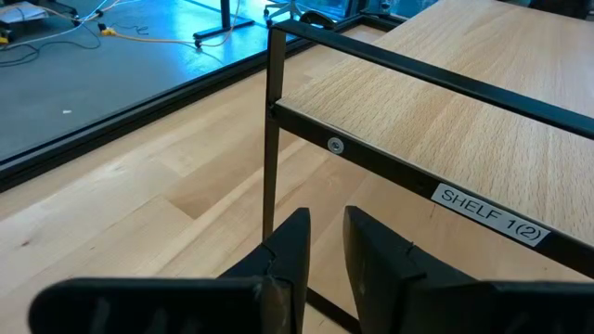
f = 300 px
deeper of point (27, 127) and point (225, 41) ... Point (225, 41)
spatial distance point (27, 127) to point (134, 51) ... 4ft
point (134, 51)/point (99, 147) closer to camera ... Point (99, 147)
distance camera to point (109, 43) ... 8ft
